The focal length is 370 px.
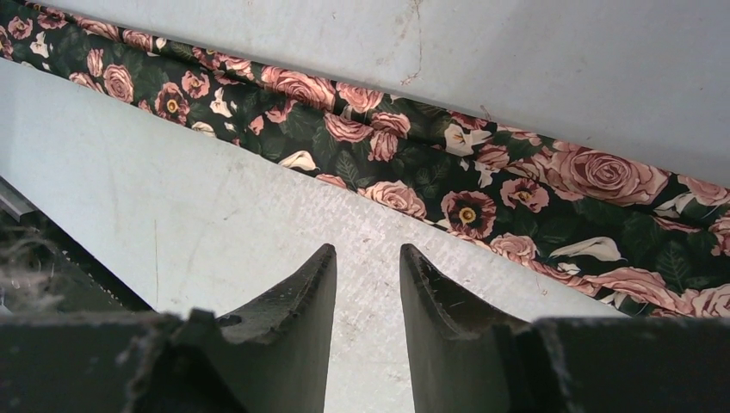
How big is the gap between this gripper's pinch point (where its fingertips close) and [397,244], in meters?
0.040

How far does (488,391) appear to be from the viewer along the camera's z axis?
0.172 feet

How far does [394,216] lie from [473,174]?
0.149ft

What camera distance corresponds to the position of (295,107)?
177 millimetres

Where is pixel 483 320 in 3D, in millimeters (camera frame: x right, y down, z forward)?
(23, 23, 74)

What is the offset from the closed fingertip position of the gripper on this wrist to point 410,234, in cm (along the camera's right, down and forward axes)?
(2.1, -0.4, 3.3)

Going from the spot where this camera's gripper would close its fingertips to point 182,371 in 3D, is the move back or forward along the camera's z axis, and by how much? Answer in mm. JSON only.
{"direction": "back", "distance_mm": 109}

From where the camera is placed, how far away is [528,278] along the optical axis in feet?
0.548

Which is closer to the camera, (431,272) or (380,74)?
(431,272)

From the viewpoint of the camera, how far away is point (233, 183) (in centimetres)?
21.4

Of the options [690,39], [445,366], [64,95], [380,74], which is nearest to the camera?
[445,366]

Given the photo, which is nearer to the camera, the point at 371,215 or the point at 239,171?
the point at 371,215

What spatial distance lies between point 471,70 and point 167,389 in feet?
0.493

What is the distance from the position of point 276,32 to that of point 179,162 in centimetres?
10.2

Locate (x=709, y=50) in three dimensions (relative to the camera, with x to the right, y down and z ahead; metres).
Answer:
(0.115, -0.053, 0.124)

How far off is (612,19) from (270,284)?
20.8 cm

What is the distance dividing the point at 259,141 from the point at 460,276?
0.392 feet

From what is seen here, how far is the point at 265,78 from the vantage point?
184 mm

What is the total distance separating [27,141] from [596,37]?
366 mm

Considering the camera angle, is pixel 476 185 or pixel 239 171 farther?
pixel 239 171

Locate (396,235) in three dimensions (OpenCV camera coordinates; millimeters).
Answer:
(14, 14, 185)

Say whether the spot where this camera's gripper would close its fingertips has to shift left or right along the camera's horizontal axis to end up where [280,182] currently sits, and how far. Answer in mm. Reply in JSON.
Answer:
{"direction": "left", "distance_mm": 47}

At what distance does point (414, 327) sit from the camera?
0.385 ft

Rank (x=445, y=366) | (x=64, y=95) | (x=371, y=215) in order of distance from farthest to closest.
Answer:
(x=64, y=95) > (x=371, y=215) > (x=445, y=366)

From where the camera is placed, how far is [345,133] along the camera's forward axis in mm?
170

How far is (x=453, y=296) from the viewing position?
0.295 ft

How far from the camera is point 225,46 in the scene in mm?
189
